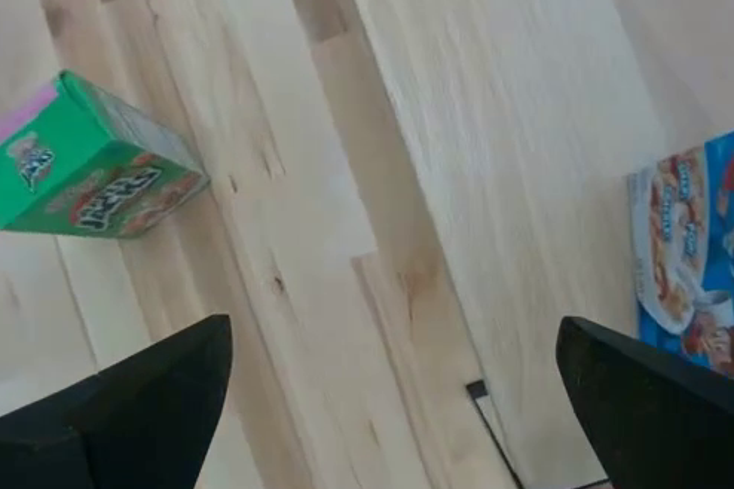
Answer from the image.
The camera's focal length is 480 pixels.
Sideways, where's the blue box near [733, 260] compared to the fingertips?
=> It comes to 8.7cm right.
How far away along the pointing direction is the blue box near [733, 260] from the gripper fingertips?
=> Around 1.9cm to go.
